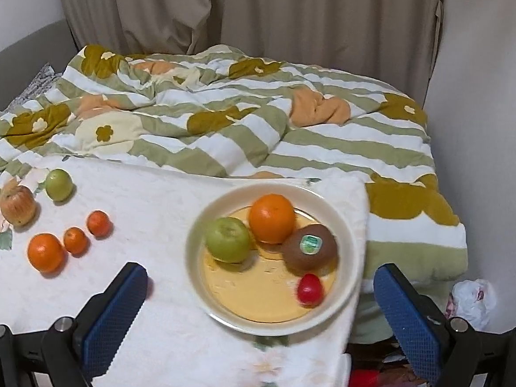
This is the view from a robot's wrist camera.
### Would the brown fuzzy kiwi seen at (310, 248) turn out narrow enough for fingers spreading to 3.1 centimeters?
no

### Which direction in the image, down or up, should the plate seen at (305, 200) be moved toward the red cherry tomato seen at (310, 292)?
down

